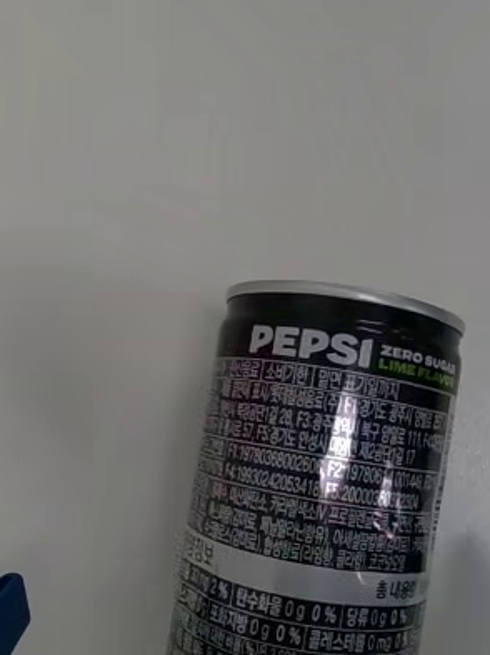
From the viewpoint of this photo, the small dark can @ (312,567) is 4 in away.
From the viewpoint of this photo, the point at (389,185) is 7 in away.
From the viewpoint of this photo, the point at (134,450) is 7 in away.
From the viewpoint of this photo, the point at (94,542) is 7 in away.
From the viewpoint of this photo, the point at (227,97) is 7 in away.
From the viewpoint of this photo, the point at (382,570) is 5 in away.
